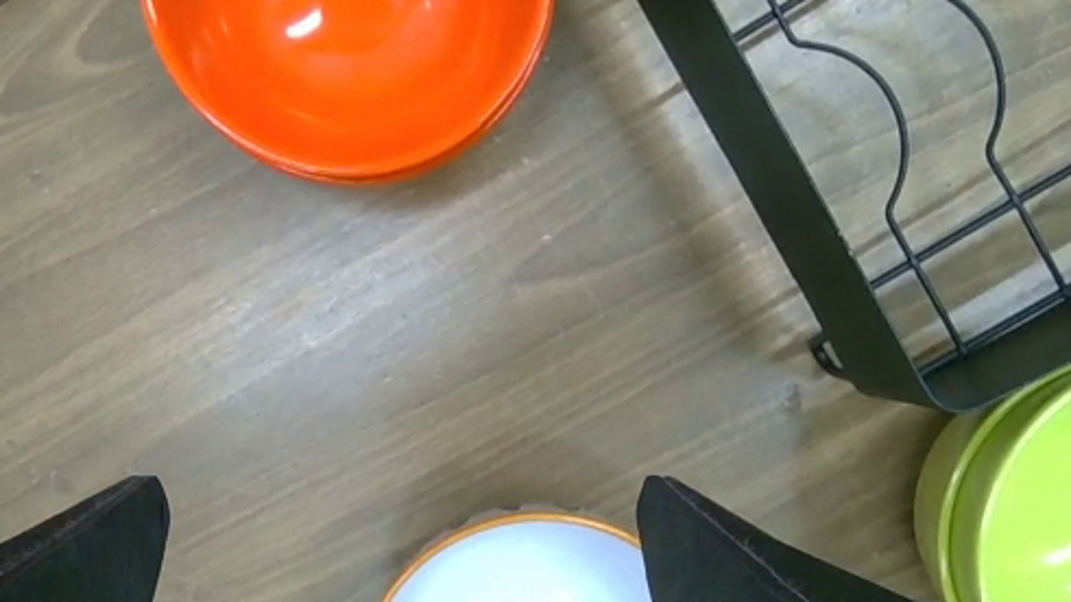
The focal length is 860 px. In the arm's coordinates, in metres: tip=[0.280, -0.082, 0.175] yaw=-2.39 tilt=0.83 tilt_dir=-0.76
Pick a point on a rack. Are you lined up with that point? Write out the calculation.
Rack: pixel (973, 363)
Spot straight below the gripper: (447, 417)
Offset right in the picture ~ 0.161 m
Offset up in the picture ~ 0.020 m
Picture right, in the arm's axes = (cos(yaw), sin(yaw)) = (cos(-2.39), sin(-2.39)) = (-0.731, -0.683)
Picture up, in the arm's axes = (-sin(yaw), cos(yaw)) = (0.683, -0.731)
Move = offset right * picture right + offset up * picture up = 0.161 * (-0.731, -0.683) + 0.020 * (0.683, -0.731) = (-0.104, -0.125) m
Goal = tip + move = (0.280, -0.082) + (-0.104, -0.125) = (0.176, -0.207) m
Length of the move = sqrt((-0.104)**2 + (-0.125)**2) = 0.163 m
Lined up (within 0.02 m)? 0.163 >= 0.02, so no
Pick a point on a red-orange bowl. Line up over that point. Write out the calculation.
Red-orange bowl: pixel (347, 5)
Spot straight below the gripper: (447, 417)
Offset right in the picture ~ -0.027 m
Offset up in the picture ~ 0.128 m
Picture right, in the arm's axes = (cos(yaw), sin(yaw)) = (cos(-2.39), sin(-2.39)) = (-0.731, -0.683)
Picture up, in the arm's axes = (-sin(yaw), cos(yaw)) = (0.683, -0.731)
Move = offset right * picture right + offset up * picture up = -0.027 * (-0.731, -0.683) + 0.128 * (0.683, -0.731) = (0.107, -0.075) m
Goal = tip + move = (0.280, -0.082) + (0.107, -0.075) = (0.387, -0.157) m
Length of the move = sqrt(0.107**2 + (-0.075)**2) = 0.131 m
Lined up before moving (within 0.02 m)? 0.131 >= 0.02, so no
